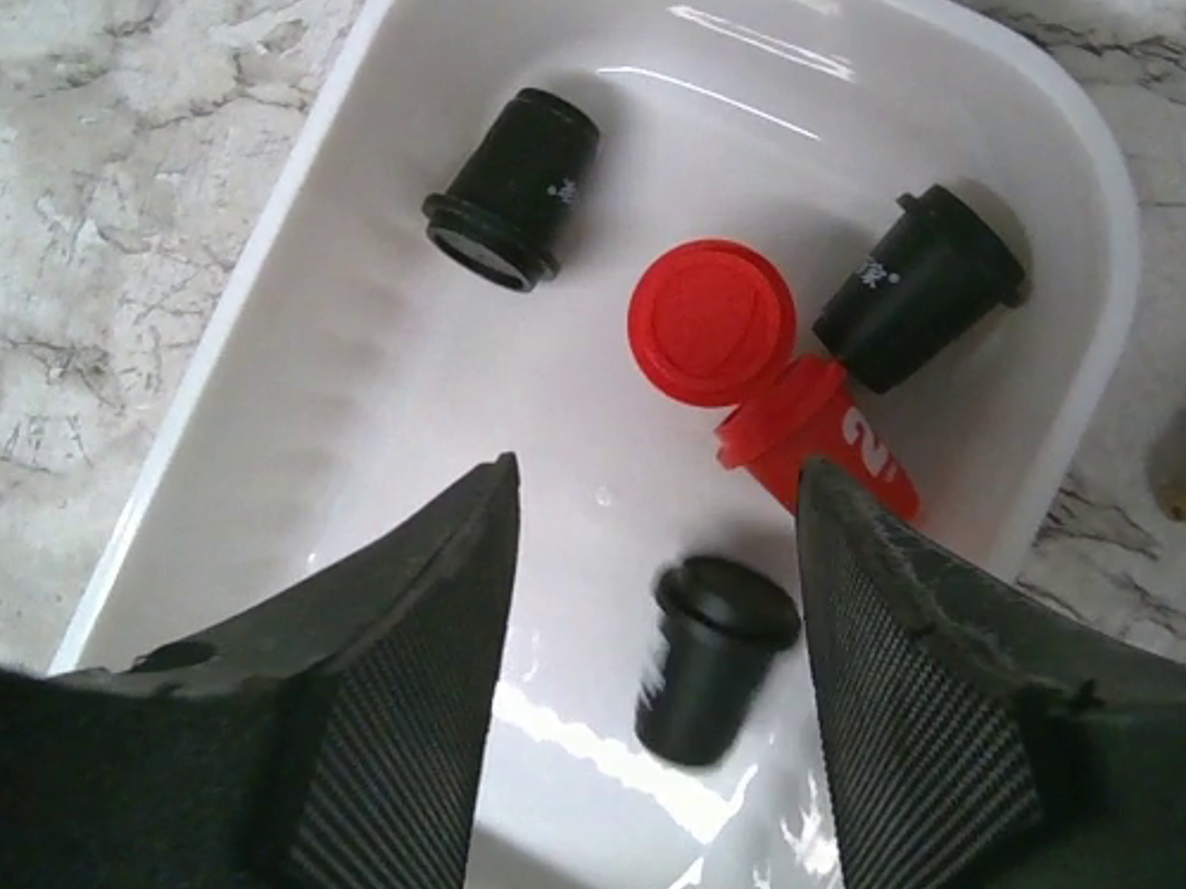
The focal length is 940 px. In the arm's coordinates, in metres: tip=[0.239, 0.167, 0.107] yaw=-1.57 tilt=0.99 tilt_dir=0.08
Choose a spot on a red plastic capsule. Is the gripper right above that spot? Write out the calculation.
Red plastic capsule: pixel (714, 326)
Where the gripper would land: (696, 481)
Offset right in the picture ≈ 0.009 m
Offset up in the picture ≈ 0.033 m
Picture right, in the arm's axes = (cos(yaw), sin(yaw)) = (cos(-1.57), sin(-1.57)) = (0.001, -1.000)
Picture up, in the arm's axes = (-sin(yaw), cos(yaw)) = (1.000, 0.001)
Move = offset right × picture right + offset up × picture up = 0.009 × (0.001, -1.000) + 0.033 × (1.000, 0.001) = (0.033, -0.009) m
Target = tip + move = (0.239, 0.167) + (0.033, -0.009) = (0.272, 0.158) m
Distance to move = √(0.033² + (-0.009)²) = 0.034 m
Lined up (within 0.02 m)? 0.034 ≥ 0.02, so no
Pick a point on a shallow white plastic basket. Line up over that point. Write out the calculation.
Shallow white plastic basket: pixel (357, 369)
Where the gripper would land: (696, 481)
Offset right in the picture ≈ -0.086 m
Offset up in the picture ≈ 0.029 m
Picture right, in the arm's axes = (cos(yaw), sin(yaw)) = (cos(-1.57), sin(-1.57)) = (0.001, -1.000)
Picture up, in the arm's axes = (-sin(yaw), cos(yaw)) = (1.000, 0.001)
Move = offset right × picture right + offset up × picture up = -0.086 × (0.001, -1.000) + 0.029 × (1.000, 0.001) = (0.029, 0.086) m
Target = tip + move = (0.239, 0.167) + (0.029, 0.086) = (0.268, 0.253) m
Distance to move = √(0.029² + 0.086²) = 0.091 m
Lined up already (within 0.02 m)? 0.091 ≥ 0.02, so no
